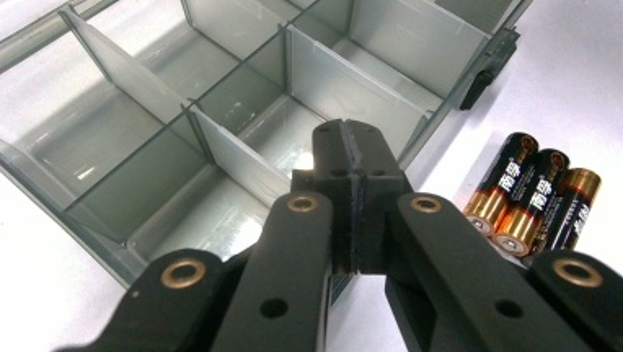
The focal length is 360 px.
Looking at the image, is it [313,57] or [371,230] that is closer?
[371,230]

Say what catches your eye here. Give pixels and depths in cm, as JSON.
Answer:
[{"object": "dark latch", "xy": [490, 70], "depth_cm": 14.7}]

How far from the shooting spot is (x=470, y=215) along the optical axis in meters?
0.138

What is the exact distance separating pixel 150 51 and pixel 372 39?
109mm

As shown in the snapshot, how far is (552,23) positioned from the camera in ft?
0.668

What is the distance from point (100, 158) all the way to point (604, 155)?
232 mm

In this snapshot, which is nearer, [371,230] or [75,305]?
[371,230]

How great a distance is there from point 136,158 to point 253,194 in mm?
47

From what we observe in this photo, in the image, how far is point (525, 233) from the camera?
13.3 centimetres

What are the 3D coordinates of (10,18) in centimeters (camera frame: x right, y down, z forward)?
(-15.0, -7.8, 18.2)

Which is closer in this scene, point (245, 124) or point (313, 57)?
point (313, 57)

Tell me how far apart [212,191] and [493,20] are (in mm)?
158

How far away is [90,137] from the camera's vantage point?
15.6cm

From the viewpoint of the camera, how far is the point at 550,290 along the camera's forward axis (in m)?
0.049

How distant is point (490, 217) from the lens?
5.35 inches

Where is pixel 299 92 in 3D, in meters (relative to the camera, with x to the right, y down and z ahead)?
(-0.005, -0.038, 0.162)

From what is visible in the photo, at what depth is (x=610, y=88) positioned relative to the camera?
0.604 feet

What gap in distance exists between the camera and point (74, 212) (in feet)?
0.337
